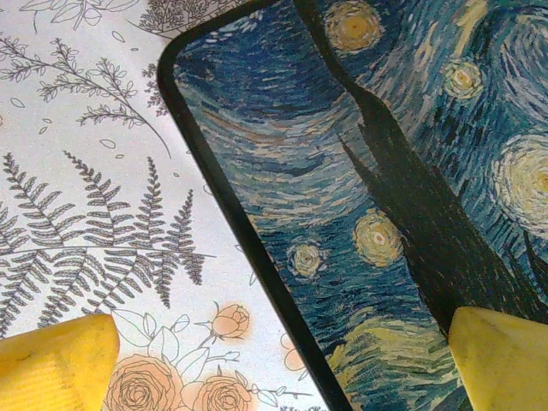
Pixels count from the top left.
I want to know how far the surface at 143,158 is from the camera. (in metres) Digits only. 0.176
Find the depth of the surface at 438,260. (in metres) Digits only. 0.095
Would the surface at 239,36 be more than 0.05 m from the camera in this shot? yes
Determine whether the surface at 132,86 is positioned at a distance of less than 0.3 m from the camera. yes
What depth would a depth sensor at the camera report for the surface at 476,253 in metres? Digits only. 0.095
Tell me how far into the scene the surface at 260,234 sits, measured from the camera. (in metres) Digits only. 0.093
